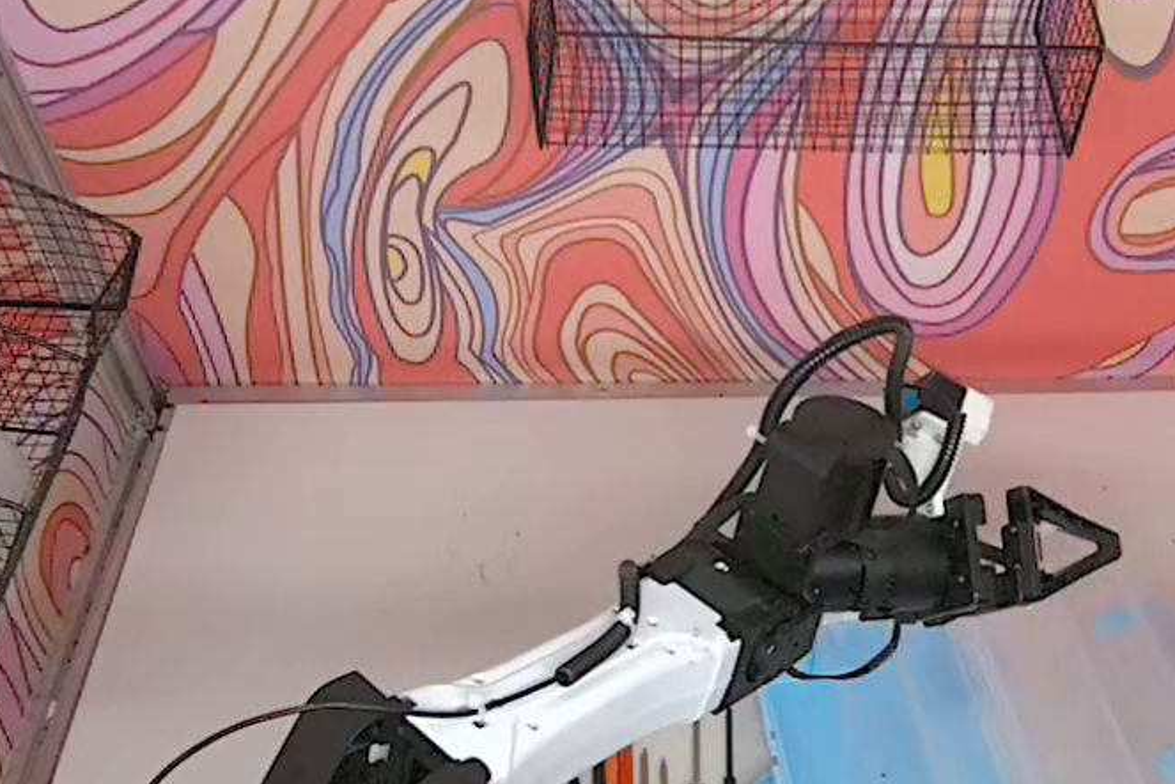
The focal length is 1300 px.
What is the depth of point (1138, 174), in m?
1.11
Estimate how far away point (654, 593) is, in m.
0.65
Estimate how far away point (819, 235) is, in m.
1.16
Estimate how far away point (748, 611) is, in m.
0.66
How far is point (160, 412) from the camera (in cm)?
124.7
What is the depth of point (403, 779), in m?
0.54
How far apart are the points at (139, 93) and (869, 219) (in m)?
0.61
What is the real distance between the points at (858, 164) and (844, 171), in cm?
1.5
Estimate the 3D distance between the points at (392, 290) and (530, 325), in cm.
13.0
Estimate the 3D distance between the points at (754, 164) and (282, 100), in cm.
38.9
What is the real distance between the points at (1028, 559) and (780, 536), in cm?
14.2
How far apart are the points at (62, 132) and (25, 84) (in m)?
0.04
